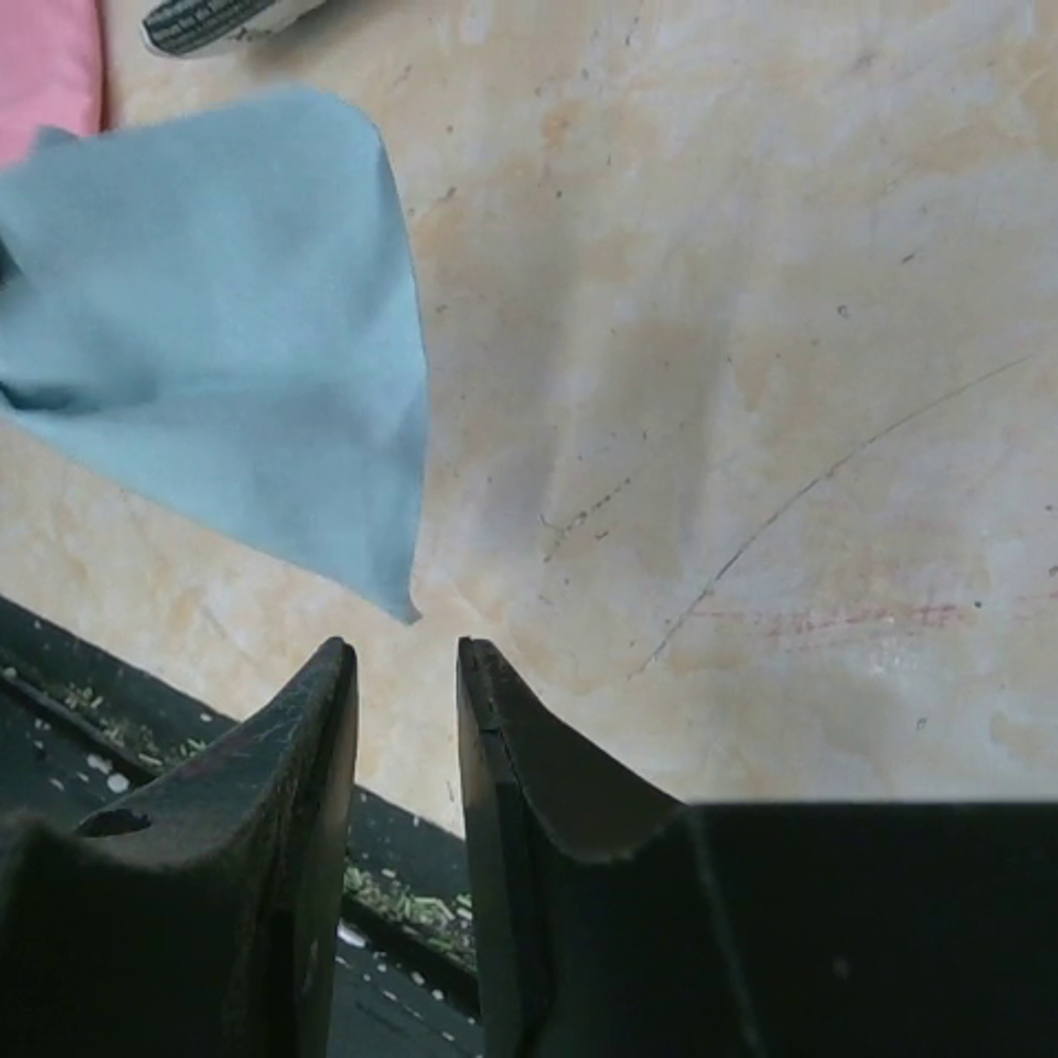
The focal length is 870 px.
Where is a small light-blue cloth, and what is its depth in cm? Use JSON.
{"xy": [199, 325], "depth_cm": 14.3}
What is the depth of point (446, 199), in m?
0.275
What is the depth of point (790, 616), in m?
0.198
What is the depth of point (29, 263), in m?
0.134
